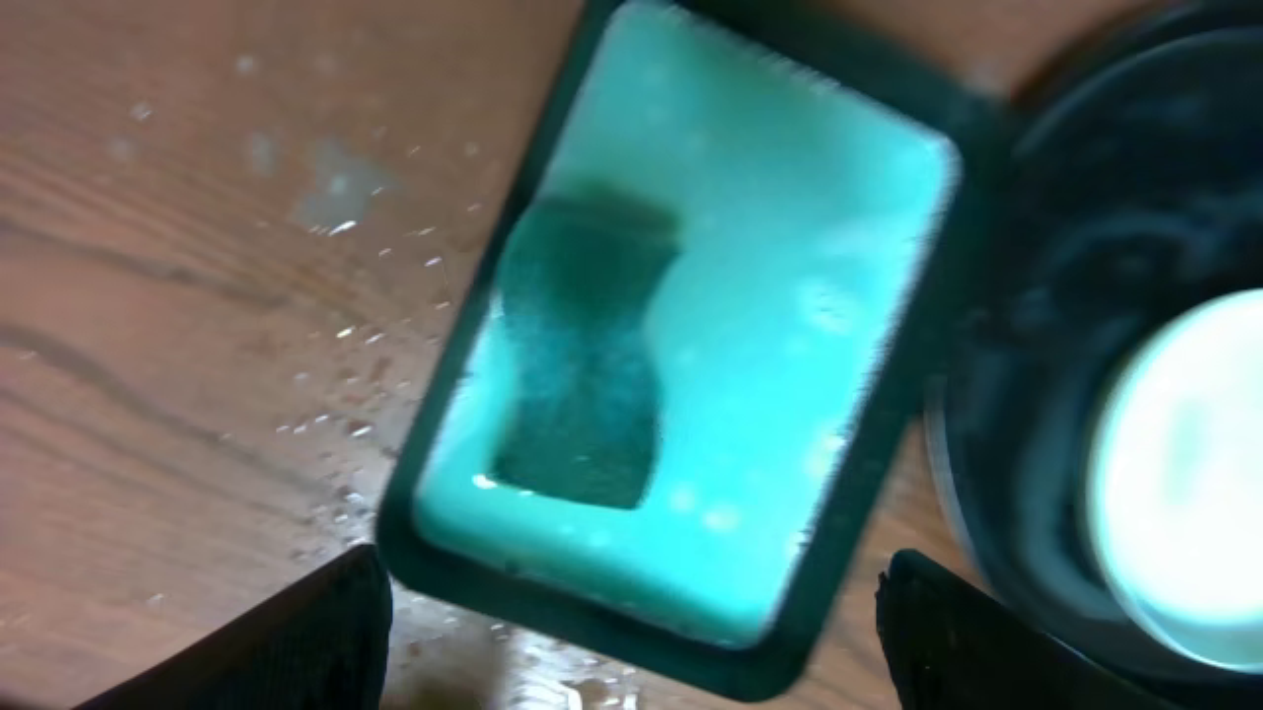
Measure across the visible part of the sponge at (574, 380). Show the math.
Actual size ≈ 13.2 cm
Opposite edges: (563, 498), (594, 186)
Size in the image = √((594 − 563)² + (498 − 186)²) = 314 px
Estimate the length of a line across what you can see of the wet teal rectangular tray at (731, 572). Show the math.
Actual size ≈ 20.4 cm
Opposite edges: (488, 247), (906, 419)
Size in the image = √((906 − 488)² + (419 − 247)²) = 452 px
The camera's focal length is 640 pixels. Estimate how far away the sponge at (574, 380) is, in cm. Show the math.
Distance = focal length × actual size / size in the image = 640 × 13.2 / 314 = 26.9 cm
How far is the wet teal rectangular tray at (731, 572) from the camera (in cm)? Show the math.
Distance = focal length × actual size / size in the image = 640 × 20.4 / 452 = 28.9 cm
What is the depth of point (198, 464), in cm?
27.0
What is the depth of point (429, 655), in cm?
28.7
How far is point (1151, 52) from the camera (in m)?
0.299
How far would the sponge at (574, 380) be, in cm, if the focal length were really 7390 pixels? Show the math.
Distance = focal length × actual size / size in the image = 7390 × 13.2 / 314 = 310.7 cm
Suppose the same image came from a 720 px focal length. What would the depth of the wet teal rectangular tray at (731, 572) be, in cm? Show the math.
Distance = focal length × actual size / size in the image = 720 × 20.4 / 452 = 32.5 cm
